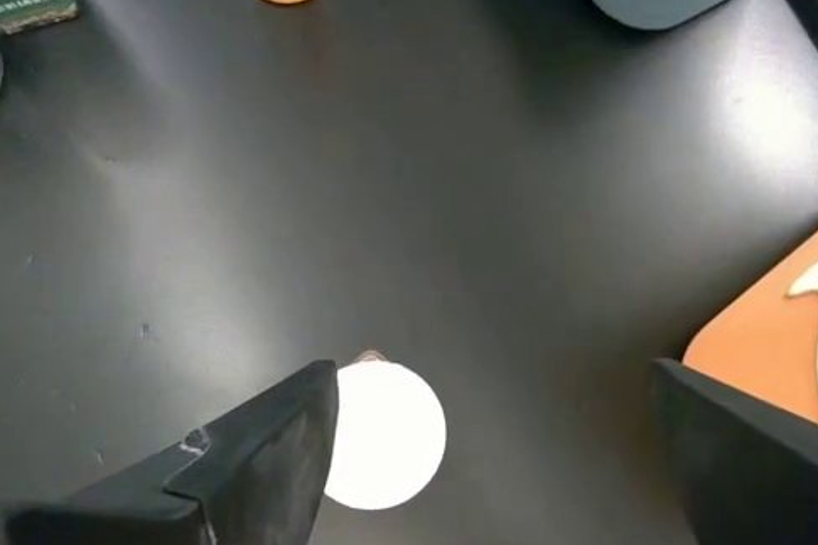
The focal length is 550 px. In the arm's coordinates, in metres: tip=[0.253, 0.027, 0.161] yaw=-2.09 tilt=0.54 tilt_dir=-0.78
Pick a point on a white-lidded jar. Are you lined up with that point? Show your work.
White-lidded jar: at (376, 437)
Where the gripper would land: (421, 386)
Error right in the image ≈ -0.023 m
Error up in the image ≈ -0.016 m
Image right, in the arm's axes = (cos(yaw), sin(yaw)) = (cos(-2.09), sin(-2.09)) = (-0.496, -0.868)
Image up, in the arm's axes = (-sin(yaw), cos(yaw)) = (0.868, -0.496)
Move = error right × image right + error up × image up = -0.023 × (-0.496, -0.868) + (-0.016) × (0.868, -0.496) = (-0.002, 0.028) m
Target = tip + move = (0.253, 0.027) + (-0.002, 0.028) = (0.251, 0.055) m
Length of the move = √((-0.002)² + 0.028²) = 0.028 m
Lined up (within 0.02 m)? 0.028 ≥ 0.02, so no
